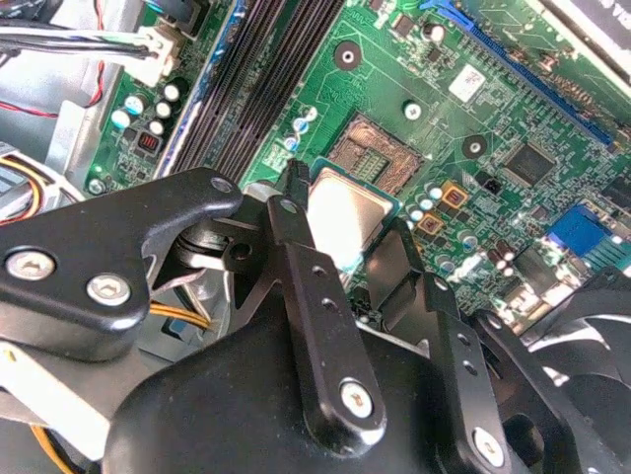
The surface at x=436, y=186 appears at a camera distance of 8 inches.
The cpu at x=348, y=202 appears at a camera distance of 6 inches.
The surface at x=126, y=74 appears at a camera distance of 7 inches.
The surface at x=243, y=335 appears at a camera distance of 3 inches.
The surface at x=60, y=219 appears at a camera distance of 3 inches.
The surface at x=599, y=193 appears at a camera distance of 8 inches.
